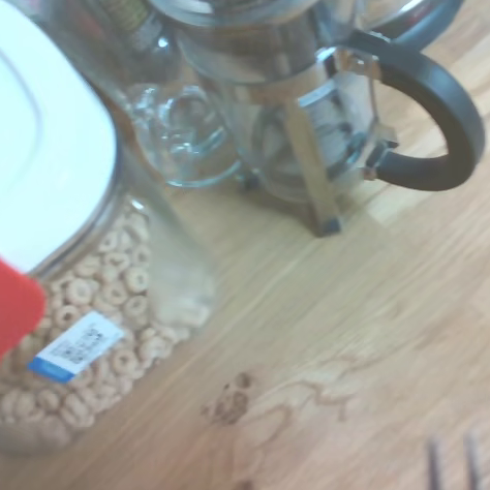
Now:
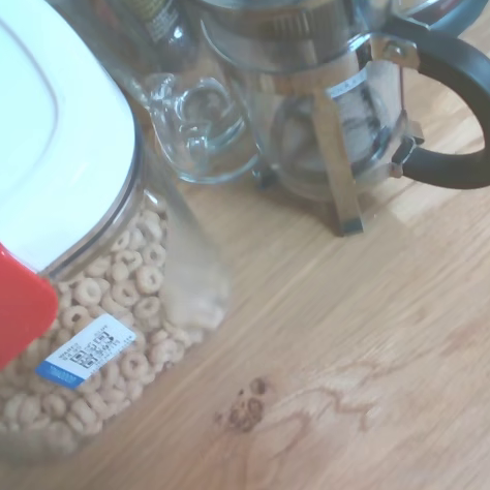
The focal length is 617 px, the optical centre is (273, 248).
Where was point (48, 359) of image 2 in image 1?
[38, 355]
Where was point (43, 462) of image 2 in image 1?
[39, 456]
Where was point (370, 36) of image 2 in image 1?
[335, 49]
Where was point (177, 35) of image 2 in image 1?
[162, 44]
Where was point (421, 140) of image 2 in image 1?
[395, 143]
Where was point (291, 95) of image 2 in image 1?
[266, 104]
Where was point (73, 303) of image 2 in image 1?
[65, 302]
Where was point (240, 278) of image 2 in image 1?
[225, 278]
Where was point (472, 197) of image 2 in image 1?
[446, 198]
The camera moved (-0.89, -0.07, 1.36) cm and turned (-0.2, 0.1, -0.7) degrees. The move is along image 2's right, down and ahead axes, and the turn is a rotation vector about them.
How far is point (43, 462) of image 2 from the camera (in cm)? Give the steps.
In image 1: (39, 456)
Lens distortion: small
With the camera's turn undone = (39, 456) rotated by (0.2, -0.1, 0.7) degrees = (36, 451)
Shift in y = 451 - 462 = -11 px
Pixels from centre = 451 - 248 = 203 px
Depth = (focal length · move down - pixels from centre · move ahead) / shift = (617 · (-0.07) - 203 · 1.36) / (-11) = (-43.19 - 276.08) / (-11) = -319.27 / (-11) = 29.0 cm
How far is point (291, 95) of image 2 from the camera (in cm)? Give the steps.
In image 1: (266, 104)
Lens distortion: small
With the camera's turn undone = (266, 104) rotated by (0.2, -0.1, 0.7) degrees = (267, 102)
Shift in x = 267 - 291 = -24 px
Pixels from centre = 267 - 273 = -6 px
Depth = (focal length · move right - pixels from centre · move ahead) / shift = (617 · (-0.89) - (-6) · 1.36) / (-24) = (-549.13 - (-8.16)) / (-24) = -540.97 / (-24) = 22.5 cm
